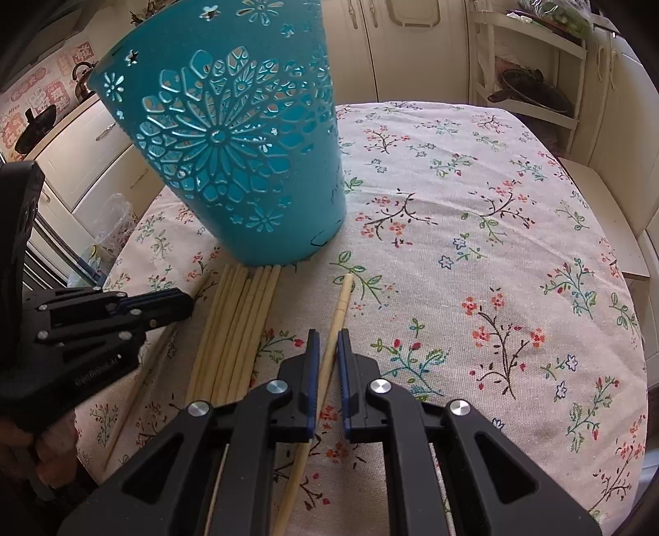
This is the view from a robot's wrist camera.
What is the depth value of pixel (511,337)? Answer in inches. approx. 4.2 inches
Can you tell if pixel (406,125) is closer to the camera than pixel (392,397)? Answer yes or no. no
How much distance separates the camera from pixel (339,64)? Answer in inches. approx. 28.2 inches
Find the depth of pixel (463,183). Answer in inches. approx. 6.9 inches
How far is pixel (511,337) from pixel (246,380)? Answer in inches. approx. 5.7 inches
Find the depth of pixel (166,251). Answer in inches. approx. 8.1 inches
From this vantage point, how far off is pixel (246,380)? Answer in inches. approx. 4.9 inches
